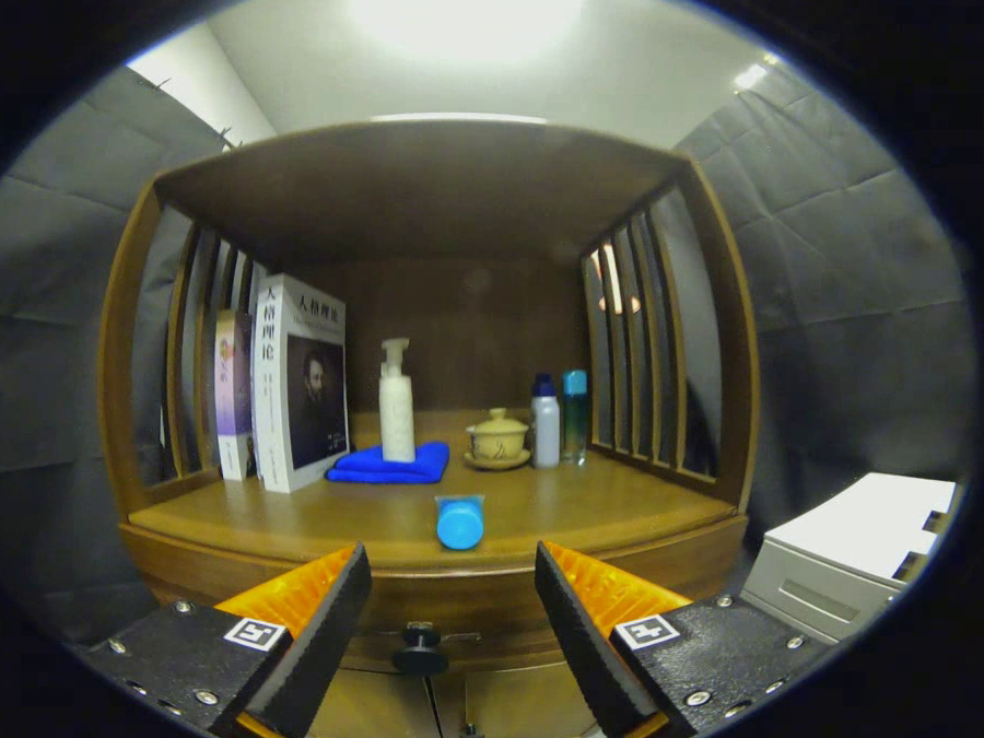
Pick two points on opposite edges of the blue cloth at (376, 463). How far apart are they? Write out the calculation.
Physical span ~ 15.2 cm
Edge pixels: (337, 463), (447, 463)
Span in the image = 447 - 337 = 110 px
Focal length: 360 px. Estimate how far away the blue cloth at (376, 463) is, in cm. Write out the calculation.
Depth = focal length * physical span / span in the image = 360 * 15.2 / 110 = 49.7 cm
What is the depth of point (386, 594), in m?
0.205
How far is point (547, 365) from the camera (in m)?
0.628
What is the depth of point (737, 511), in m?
0.227
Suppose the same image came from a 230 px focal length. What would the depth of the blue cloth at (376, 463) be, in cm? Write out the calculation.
Depth = focal length * physical span / span in the image = 230 * 15.2 / 110 = 31.8 cm
